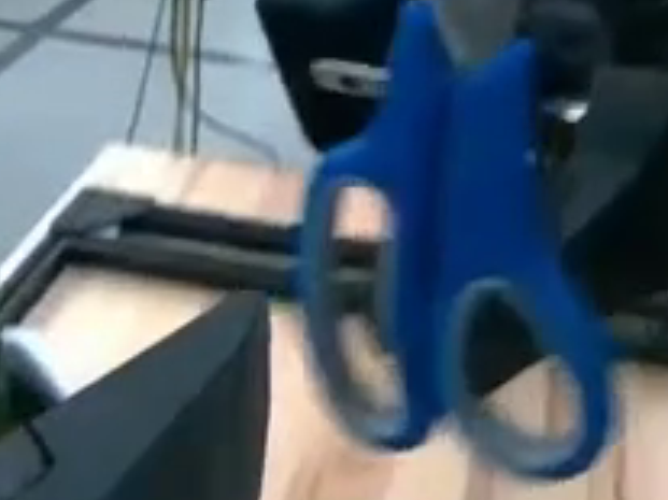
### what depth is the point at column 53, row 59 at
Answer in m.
3.025 metres

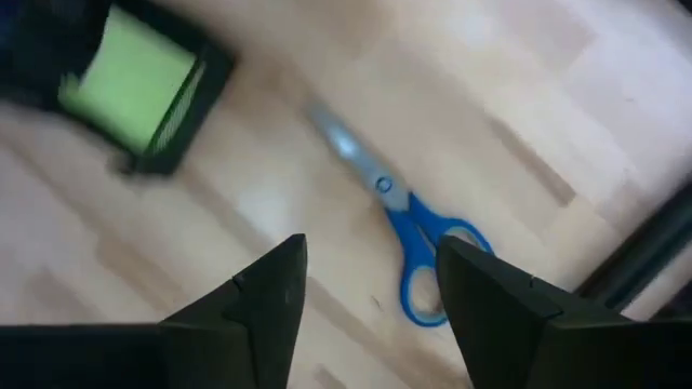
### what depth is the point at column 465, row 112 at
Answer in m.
0.251 metres

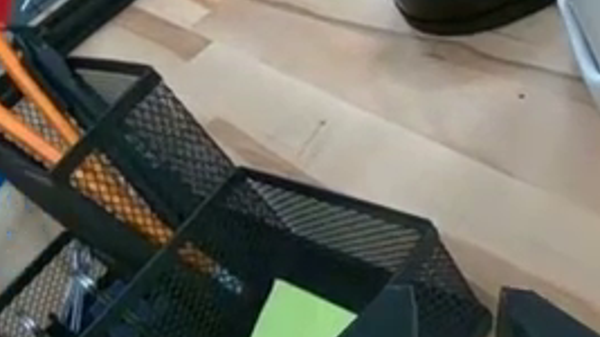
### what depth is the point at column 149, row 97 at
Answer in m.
0.262 metres

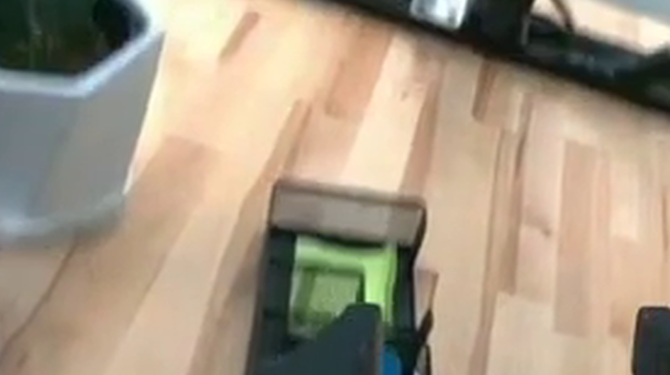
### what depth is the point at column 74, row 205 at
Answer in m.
0.509 metres

